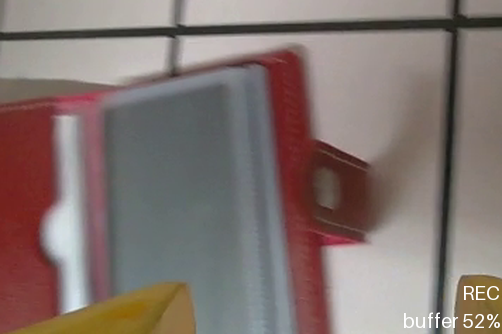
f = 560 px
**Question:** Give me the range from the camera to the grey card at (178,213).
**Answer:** About 17.9 cm.

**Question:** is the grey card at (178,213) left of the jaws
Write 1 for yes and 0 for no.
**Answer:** 1

